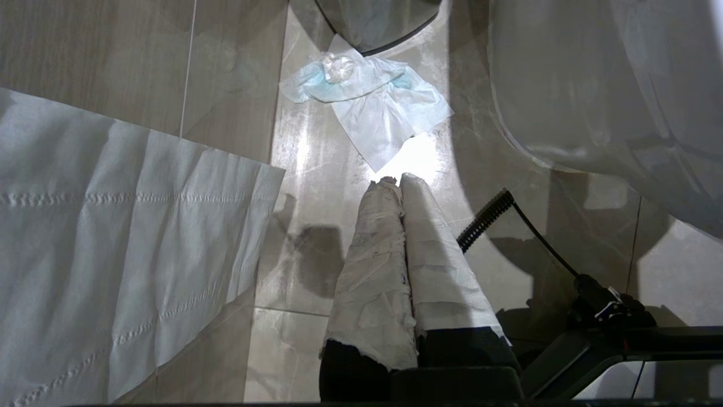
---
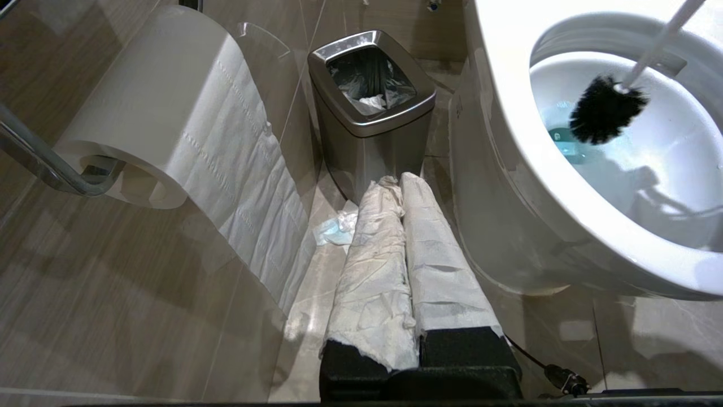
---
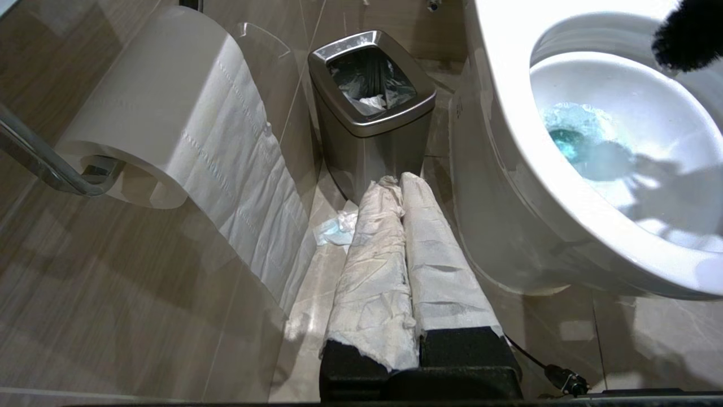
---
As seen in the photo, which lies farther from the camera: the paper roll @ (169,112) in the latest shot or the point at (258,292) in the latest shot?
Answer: the point at (258,292) in the latest shot
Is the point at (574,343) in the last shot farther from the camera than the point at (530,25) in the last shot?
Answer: yes
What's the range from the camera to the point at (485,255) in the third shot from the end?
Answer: 614 mm
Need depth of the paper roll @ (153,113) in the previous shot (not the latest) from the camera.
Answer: 184 mm
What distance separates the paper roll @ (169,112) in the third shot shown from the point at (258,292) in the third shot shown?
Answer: 416 mm
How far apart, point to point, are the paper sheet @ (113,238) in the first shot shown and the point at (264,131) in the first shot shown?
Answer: 458 mm
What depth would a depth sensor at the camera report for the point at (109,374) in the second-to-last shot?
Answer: 286 mm
